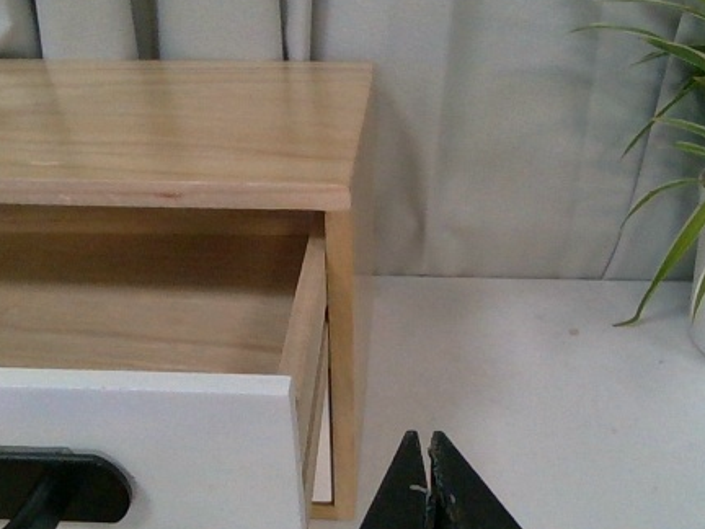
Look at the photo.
If I drew a straight line from the spot at pixel column 181, row 77 to the drawer seen at column 159, row 449, how long would it be? (in inches)
13.5
Please determine how far apart the spot at pixel column 700, row 345 and the spot at pixel column 314, row 46 are. (in inches)
15.5
How far back from the lens is the spot at pixel column 700, row 345? (in inches)
20.6
How far from the camera would you say the drawer seen at column 159, row 449 is? (in inches)
7.4
Let me know the depth of the spot at pixel column 20, row 141. (in inches)
13.1
distance from camera to the spot at pixel column 314, row 46? (in inches)
20.6
How far are the spot at pixel column 20, row 141 and the spot at pixel column 609, row 18 from each other? (in inches)
17.1
